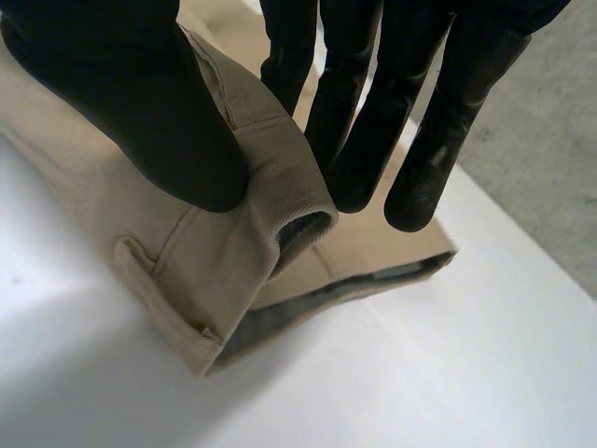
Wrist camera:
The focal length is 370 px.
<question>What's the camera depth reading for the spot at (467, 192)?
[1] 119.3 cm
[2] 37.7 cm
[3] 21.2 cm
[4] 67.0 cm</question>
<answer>4</answer>
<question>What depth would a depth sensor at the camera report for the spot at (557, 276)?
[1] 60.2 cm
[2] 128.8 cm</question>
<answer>1</answer>
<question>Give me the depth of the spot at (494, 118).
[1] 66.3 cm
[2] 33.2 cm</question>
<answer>1</answer>
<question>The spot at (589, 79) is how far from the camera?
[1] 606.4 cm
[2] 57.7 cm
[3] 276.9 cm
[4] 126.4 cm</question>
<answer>2</answer>
